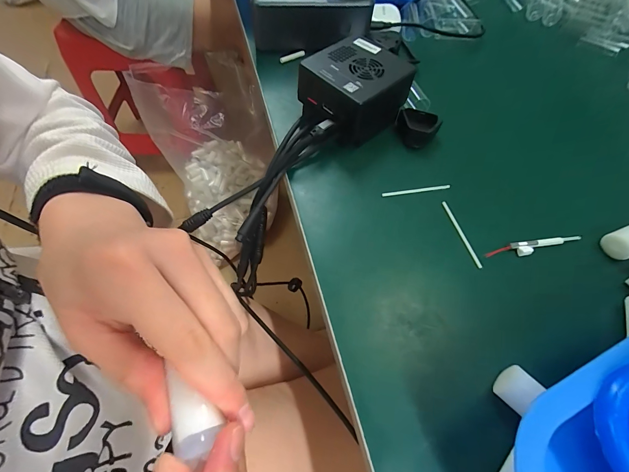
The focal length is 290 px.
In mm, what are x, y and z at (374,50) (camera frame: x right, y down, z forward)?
(55, -167, 266)

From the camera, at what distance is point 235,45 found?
788mm

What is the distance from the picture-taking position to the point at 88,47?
2.559 feet

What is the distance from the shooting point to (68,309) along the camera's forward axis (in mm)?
121

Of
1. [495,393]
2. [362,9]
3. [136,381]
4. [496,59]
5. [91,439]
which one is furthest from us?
[496,59]

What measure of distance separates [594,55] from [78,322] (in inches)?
23.66

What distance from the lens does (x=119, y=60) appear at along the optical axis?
0.793 metres

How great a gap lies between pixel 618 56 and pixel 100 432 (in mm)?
705

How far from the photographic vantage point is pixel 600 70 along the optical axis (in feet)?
1.269

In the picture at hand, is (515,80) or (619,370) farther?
(515,80)

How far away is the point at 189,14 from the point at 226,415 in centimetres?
85.7

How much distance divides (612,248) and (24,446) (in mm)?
459

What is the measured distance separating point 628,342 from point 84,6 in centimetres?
97.5

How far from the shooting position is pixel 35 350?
22.5 centimetres

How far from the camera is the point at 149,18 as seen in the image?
0.694 m

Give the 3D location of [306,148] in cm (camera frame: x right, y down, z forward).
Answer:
(-0.6, -7.5, 25.1)

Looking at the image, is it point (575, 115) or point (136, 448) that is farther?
point (575, 115)

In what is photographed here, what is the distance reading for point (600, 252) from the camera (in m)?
0.233

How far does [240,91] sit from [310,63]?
701mm

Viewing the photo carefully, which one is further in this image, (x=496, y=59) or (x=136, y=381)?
(x=496, y=59)

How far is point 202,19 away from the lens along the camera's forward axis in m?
0.739

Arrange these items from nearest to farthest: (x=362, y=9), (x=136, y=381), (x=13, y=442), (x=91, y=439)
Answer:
(x=136, y=381) < (x=13, y=442) < (x=91, y=439) < (x=362, y=9)

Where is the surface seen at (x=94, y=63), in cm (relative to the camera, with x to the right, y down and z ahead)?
(-60.4, -47.4, 80.9)
